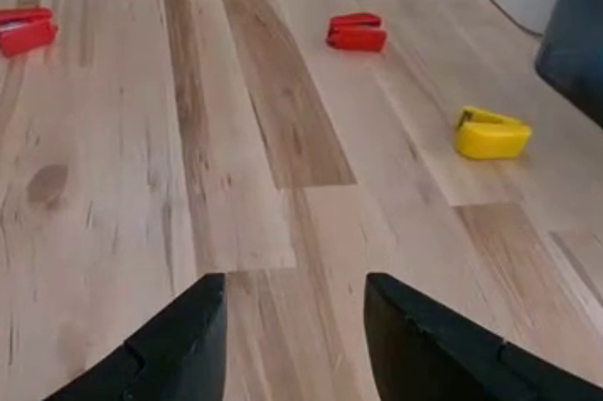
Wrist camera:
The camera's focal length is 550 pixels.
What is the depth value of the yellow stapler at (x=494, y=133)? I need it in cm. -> 30.0
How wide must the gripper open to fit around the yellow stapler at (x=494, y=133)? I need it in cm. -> 4.0
